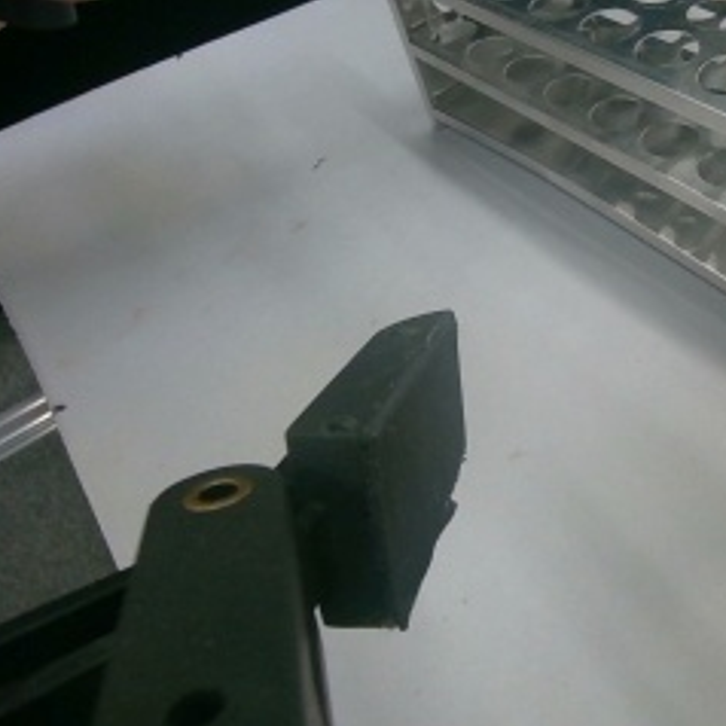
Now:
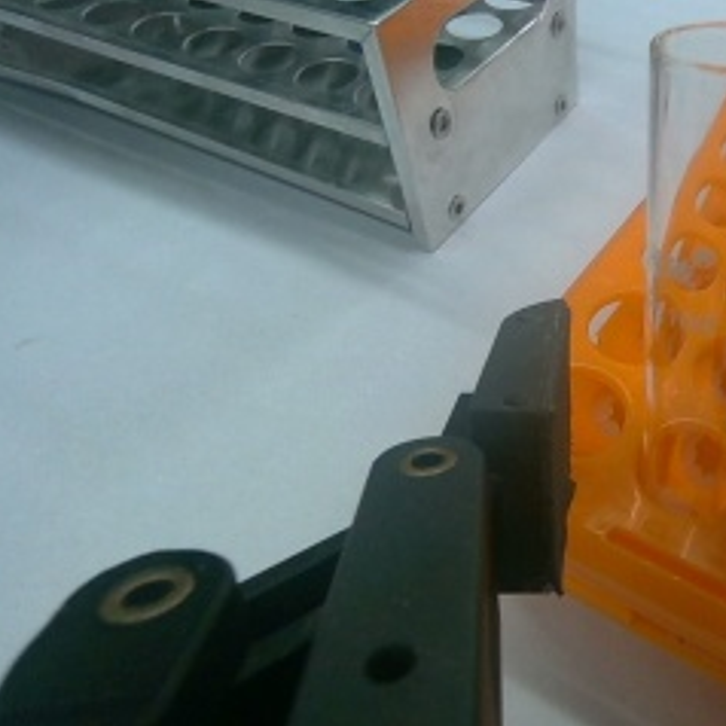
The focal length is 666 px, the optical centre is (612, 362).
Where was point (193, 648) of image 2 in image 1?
on the gripper
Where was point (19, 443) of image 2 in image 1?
[526, 576]
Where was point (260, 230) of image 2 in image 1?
[724, 361]
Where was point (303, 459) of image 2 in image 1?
out of view
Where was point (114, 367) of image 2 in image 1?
[601, 506]
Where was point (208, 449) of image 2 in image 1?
[707, 639]
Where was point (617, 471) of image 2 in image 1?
out of view
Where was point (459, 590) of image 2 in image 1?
on the gripper
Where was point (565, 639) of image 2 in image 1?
out of view
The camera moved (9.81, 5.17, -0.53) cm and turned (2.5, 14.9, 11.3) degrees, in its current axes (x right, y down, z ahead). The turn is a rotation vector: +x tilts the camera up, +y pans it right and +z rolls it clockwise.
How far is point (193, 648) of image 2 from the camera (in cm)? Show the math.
In image 1: it moves with the camera, so can't triangulate
Depth by eye ≈ 5.1 cm
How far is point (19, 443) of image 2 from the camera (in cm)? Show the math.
In image 1: (526, 576)
Lens distortion: small
With the camera's turn undone = (526, 576) rotated by (-2.5, -14.9, -11.3) degrees = (390, 655)
Parallax in x = 390 - 19 = 371 px
Pixels from centre = 390 - 612 = -222 px
Depth = (focal length × move right - pixels from centre × move ahead) / parallax = (666 × 9.81 - (-222) × (-0.53)) / 371 = (6533.46 - 117.66) / 371 = 6415.8 / 371 = 17.3 cm
